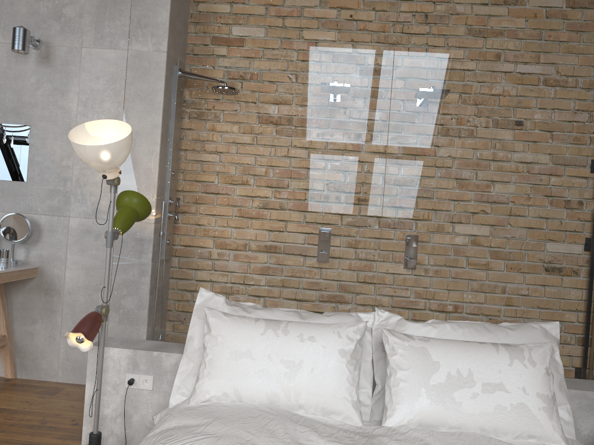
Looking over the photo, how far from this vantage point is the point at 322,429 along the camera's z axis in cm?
190

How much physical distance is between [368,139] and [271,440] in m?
1.55

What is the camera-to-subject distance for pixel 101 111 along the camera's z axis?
3.41 metres

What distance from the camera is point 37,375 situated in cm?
343

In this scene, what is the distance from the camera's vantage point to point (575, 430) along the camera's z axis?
240cm

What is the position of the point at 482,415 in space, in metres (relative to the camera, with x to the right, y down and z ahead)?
(0.72, 0.75, 2.00)

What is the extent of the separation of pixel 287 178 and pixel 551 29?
1.54 meters

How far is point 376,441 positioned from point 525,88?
1.87m

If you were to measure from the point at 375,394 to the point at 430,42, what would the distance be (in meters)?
1.76

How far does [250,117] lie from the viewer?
271cm

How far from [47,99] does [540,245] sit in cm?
315

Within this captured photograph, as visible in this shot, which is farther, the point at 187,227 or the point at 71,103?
the point at 71,103

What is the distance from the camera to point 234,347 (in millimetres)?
2126

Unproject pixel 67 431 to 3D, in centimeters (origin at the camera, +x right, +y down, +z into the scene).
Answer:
(-120, 109, 269)

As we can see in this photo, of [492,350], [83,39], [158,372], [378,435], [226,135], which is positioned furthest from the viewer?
[83,39]

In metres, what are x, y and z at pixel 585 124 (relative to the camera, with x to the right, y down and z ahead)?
(1.46, -0.50, 2.60)

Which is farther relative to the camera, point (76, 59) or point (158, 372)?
point (76, 59)

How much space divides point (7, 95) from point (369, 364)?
2934 mm

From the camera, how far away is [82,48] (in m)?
3.42

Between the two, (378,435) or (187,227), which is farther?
(187,227)

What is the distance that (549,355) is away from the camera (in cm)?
216

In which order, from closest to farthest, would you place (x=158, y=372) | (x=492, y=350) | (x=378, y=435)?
(x=378, y=435)
(x=492, y=350)
(x=158, y=372)

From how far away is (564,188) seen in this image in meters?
2.61
